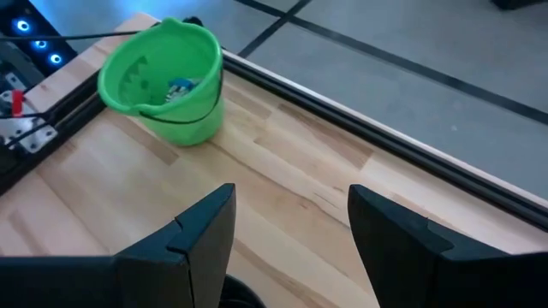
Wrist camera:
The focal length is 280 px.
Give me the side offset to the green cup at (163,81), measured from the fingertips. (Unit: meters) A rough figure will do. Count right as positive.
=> -0.19
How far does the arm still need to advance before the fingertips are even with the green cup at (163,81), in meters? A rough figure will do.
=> 0.37
